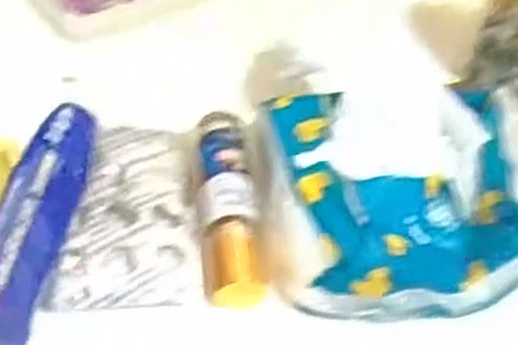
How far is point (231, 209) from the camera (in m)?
0.324
